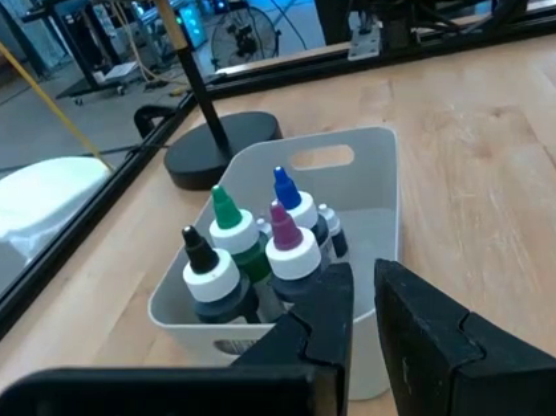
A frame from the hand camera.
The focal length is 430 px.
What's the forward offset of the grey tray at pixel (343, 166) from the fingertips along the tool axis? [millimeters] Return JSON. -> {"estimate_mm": 265}
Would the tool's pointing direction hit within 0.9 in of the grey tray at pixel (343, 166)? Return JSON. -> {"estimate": false}
